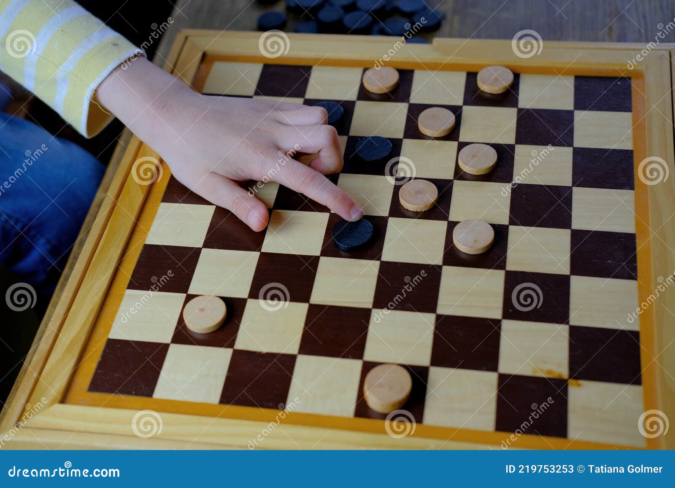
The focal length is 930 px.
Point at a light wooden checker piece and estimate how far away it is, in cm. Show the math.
Pixel: (204, 314)
Opposite edges: (184, 320), (226, 307)
Apparent size = sqrt((226 - 184)^2 + (320 - 307)^2) = 44 px
Real size ≈ 2.2 cm
Depth = focal length * real size / apparent size = 930 * 2.2 / 44 = 46.5 cm
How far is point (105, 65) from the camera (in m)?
0.54
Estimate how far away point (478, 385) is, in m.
0.43
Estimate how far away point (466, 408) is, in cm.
42.9
